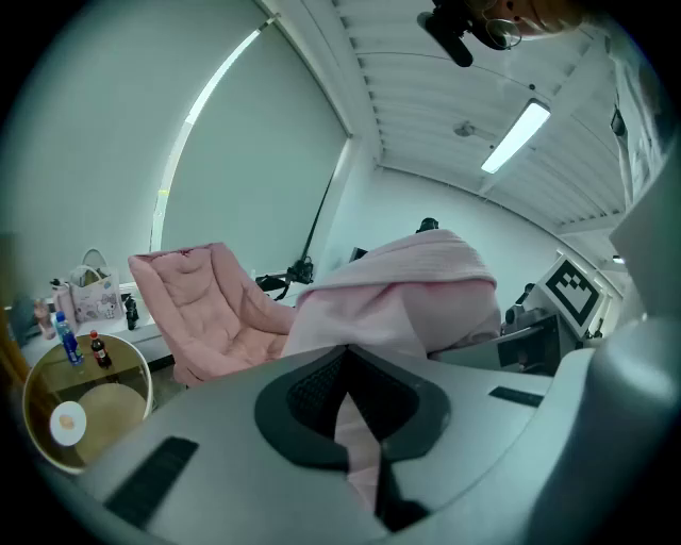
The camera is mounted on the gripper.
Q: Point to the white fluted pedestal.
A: Not visible.
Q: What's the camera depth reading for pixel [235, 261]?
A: Around 87.0 cm.
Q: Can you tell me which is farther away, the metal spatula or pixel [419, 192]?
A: Not in frame.
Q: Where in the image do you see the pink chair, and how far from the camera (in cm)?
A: [208, 303], 67.0 cm
